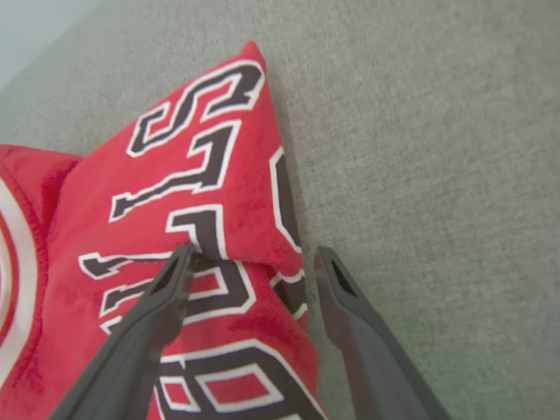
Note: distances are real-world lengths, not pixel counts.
Question: How far is the spot at pixel 366,108 from the spot at pixel 544,196? No need to be exact.
Answer: Around 69 millimeters

Question: Is the spot at pixel 544,196 nearer than 200 millimeters to the camera or not?
Answer: Yep

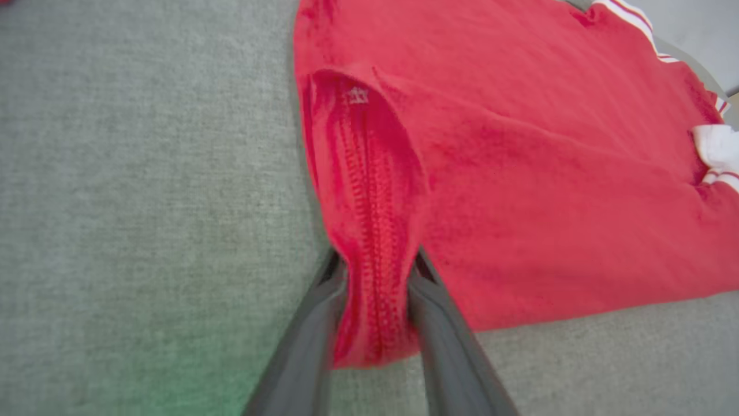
Question: How far is the spot at pixel 203,345 from the spot at pixel 397,144? No need to be exact.
Answer: Around 83 millimeters

Question: Is the spot at pixel 257,302 nearer than 180 millimeters to the camera or not?
Answer: Yep

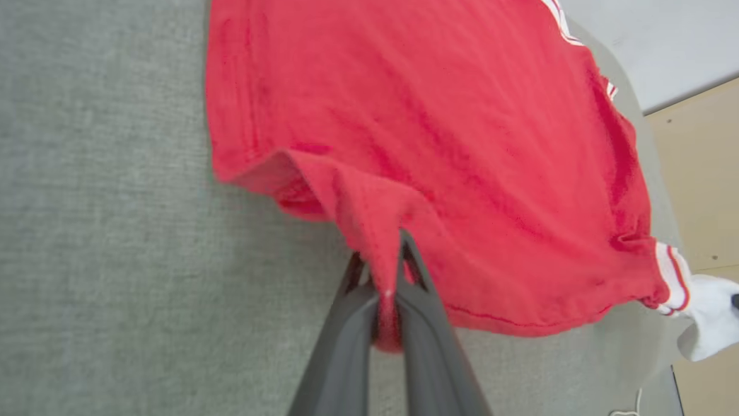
Question: How far is the spot at pixel 211,337 from the spot at pixel 365,37? No need to be exact.
Answer: Around 157 millimeters

Question: Is the spot at pixel 198,237 nearer than 60 millimeters to the camera or not?
Answer: Nope

